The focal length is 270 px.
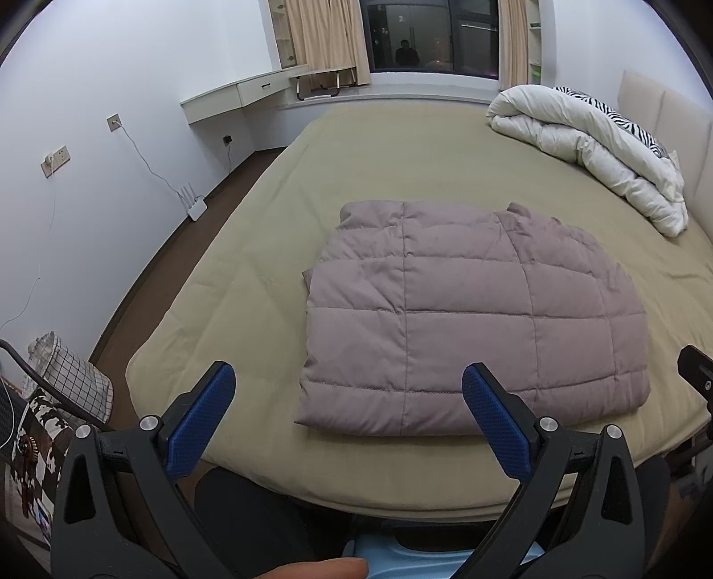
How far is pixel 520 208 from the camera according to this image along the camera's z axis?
1.026ft

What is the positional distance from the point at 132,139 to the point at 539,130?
1975mm

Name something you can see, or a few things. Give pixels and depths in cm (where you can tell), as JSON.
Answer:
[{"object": "olive-sheeted bed", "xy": [276, 249], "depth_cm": 44.7}, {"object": "wall desk", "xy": [240, 93], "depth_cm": 129.8}, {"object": "checked bag", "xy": [71, 379]}]

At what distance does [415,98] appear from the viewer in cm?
181.5

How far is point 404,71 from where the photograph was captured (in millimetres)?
2314

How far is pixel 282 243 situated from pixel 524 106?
3.382 ft

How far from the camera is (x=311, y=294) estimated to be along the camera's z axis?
0.26 metres

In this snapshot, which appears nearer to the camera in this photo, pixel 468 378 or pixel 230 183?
pixel 468 378

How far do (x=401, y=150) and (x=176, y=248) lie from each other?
141.7cm

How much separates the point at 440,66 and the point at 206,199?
275.5 centimetres

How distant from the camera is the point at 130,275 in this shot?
1191mm

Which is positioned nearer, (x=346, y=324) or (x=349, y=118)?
(x=346, y=324)

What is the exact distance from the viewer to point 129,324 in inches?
42.48

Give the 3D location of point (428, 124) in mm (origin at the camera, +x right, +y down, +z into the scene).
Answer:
(324, -661, 938)

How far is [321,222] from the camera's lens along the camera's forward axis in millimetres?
492

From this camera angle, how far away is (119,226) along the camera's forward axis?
1084mm

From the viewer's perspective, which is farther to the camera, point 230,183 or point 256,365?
point 230,183

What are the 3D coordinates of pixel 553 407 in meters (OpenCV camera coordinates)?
(0.176, 0.101, 0.173)
